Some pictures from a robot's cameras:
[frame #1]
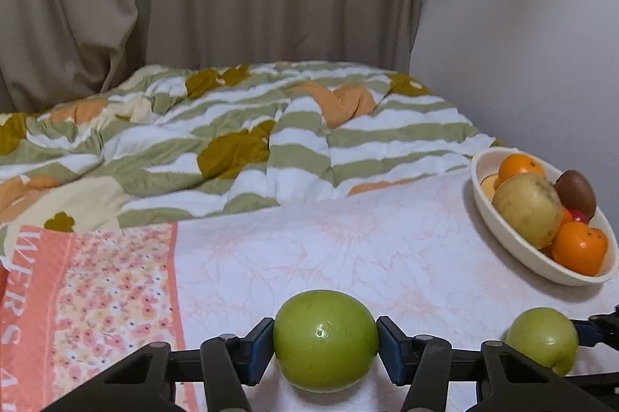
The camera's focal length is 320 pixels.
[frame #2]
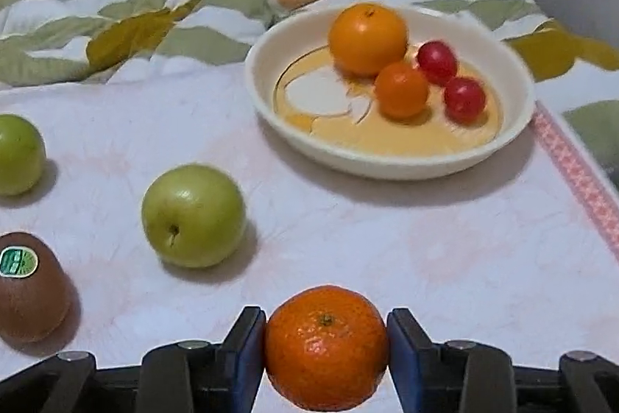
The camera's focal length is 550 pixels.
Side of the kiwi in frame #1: right.
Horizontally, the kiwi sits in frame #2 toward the left.
